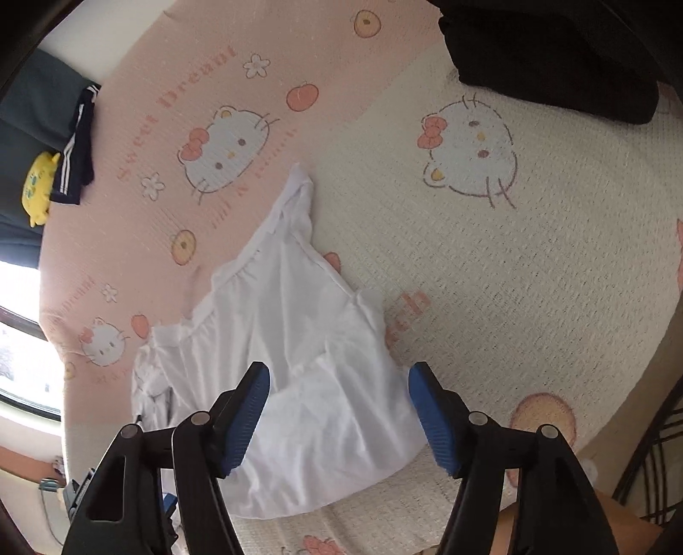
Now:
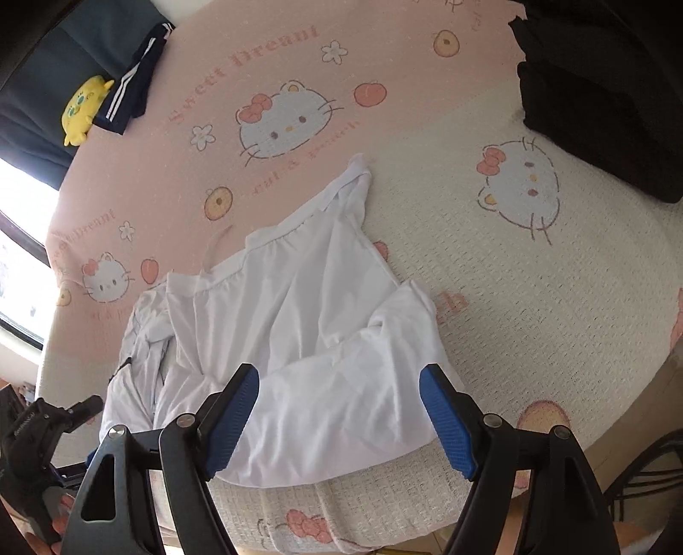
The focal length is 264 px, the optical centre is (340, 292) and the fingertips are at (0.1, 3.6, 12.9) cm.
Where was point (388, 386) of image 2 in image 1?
[348, 412]
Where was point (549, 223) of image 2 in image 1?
[508, 183]
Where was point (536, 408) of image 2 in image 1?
[529, 403]
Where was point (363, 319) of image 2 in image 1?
[324, 342]
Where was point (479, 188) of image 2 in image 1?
[423, 166]
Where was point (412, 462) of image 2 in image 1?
[403, 480]
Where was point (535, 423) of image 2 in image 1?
[530, 420]
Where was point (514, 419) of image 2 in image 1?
[505, 420]
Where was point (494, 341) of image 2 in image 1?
[467, 337]
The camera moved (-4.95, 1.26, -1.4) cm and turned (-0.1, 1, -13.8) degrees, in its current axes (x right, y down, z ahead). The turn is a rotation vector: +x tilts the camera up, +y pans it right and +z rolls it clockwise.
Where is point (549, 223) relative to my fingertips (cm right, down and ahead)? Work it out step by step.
In image 1: (508, 183)
Lens distortion: too large to triangulate
Depth ≈ 19.9 cm
Right of the camera ≈ 21.3 cm
Down from the camera ≈ -7.0 cm
From the fingertips = (right, down, depth) - fingertips = (21.3, -7.0, 19.9) - (0.1, 3.6, 12.9) = (21.2, -10.6, 7.0) cm
Would the fingertips close on that exact spot? no
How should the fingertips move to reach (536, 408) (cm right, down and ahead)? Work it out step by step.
In image 1: (529, 403)
Lens distortion: too large to triangulate
Depth ≈ 14.7 cm
Right of the camera ≈ 15.3 cm
Down from the camera ≈ 9.0 cm
From the fingertips = (right, down, depth) - fingertips = (15.3, 9.0, 14.7) - (0.1, 3.6, 12.9) = (15.2, 5.4, 1.8) cm
Would the fingertips close on that exact spot? no
